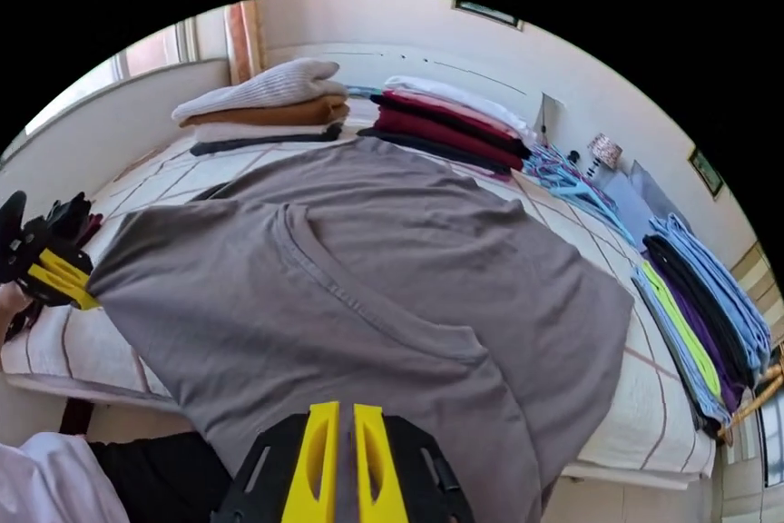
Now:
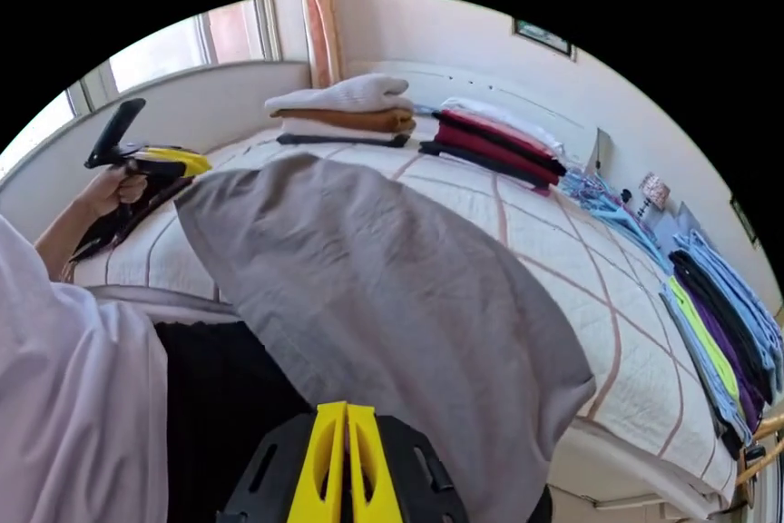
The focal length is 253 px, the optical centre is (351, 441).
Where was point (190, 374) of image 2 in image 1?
out of view
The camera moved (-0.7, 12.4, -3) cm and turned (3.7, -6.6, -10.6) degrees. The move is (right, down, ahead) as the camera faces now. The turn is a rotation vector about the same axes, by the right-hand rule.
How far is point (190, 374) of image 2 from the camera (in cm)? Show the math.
Same point in image 1: out of view, so can't triangulate
Depth: about 21.7 cm
